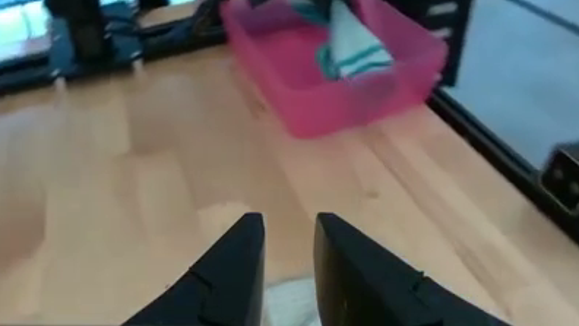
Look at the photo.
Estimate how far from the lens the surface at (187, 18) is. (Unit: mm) The camera is 695 mm from the surface at (187, 18).
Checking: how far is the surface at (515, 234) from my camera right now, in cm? About 40.6 cm from the camera.
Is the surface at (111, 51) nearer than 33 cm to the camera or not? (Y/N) N
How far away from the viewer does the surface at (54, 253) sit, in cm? Roughly 40.5 cm.
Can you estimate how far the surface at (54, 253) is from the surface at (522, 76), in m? Around 2.188 m, point to point.
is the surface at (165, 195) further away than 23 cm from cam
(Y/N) Y
